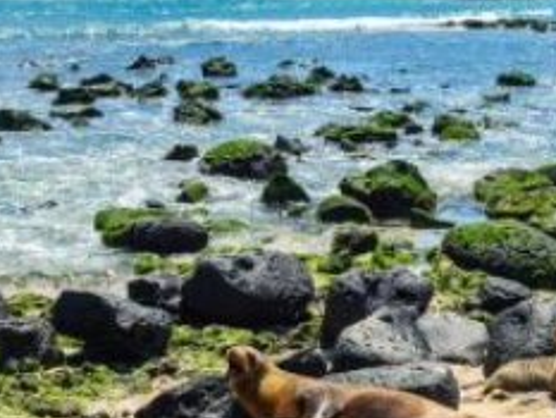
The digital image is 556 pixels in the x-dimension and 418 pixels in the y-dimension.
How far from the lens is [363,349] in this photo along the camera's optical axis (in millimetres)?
10169

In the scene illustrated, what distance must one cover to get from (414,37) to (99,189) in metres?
43.3

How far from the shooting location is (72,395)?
10.3 meters

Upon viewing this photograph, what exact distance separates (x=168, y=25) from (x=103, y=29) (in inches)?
260

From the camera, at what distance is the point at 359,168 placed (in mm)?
22917

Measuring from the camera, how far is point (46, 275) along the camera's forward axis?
49.5 feet

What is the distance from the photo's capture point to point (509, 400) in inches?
384

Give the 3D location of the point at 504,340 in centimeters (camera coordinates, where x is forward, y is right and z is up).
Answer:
(1053, 172, -100)

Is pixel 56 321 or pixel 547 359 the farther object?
pixel 56 321

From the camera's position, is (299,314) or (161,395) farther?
(299,314)

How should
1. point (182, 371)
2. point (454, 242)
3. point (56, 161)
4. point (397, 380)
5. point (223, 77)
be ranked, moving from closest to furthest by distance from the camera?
point (397, 380)
point (182, 371)
point (454, 242)
point (56, 161)
point (223, 77)

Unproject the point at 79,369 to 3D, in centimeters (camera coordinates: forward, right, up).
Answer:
(1092, -152, -123)

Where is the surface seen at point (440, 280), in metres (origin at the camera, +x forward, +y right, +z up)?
(14.11, 1.64, -0.72)

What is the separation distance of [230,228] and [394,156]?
24.1 feet

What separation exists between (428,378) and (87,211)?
10.2 meters

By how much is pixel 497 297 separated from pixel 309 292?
1.72 meters

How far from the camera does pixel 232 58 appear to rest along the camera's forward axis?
49814 millimetres

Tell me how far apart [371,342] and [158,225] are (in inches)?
254

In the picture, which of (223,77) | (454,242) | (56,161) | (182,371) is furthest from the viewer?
(223,77)

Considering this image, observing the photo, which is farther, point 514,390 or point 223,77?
point 223,77

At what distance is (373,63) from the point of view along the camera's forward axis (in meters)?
47.3

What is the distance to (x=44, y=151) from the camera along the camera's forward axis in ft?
82.0

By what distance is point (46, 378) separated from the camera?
420 inches
